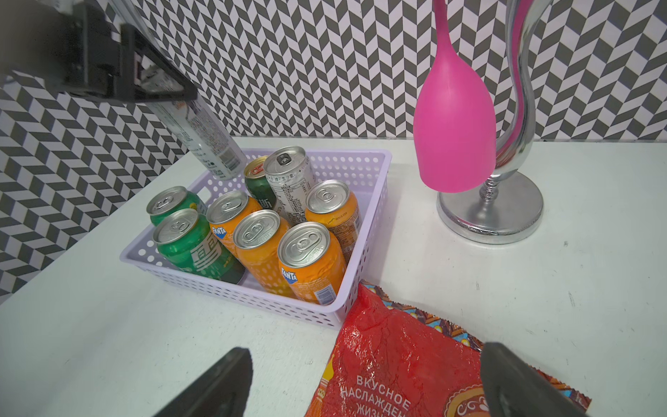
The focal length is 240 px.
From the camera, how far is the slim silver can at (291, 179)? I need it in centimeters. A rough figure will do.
Depth: 29 centimeters.
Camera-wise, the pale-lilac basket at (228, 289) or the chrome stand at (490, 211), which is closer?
Should be the pale-lilac basket.
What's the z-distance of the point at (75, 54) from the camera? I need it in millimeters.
230 millimeters or so.
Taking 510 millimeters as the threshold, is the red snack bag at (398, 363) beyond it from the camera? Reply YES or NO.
NO
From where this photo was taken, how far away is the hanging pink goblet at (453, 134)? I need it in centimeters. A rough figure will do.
Somewhere near 21 centimeters.
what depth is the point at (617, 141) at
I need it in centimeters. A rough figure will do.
39 centimeters or so.
